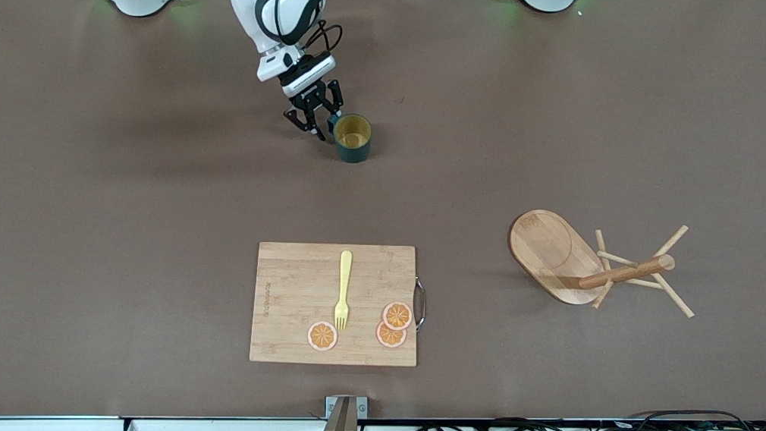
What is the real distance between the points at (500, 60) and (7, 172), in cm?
119.3
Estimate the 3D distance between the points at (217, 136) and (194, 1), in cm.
39.9
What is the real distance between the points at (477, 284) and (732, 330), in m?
0.505
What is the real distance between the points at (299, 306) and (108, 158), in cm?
56.6
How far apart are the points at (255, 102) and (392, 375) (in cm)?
68.0
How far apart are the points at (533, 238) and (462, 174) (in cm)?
20.3
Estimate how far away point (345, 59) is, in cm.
123.6
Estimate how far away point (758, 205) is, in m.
1.085
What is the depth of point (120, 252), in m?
1.080
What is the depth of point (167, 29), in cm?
127.8
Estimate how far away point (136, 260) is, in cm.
107.0
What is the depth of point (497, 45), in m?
1.243
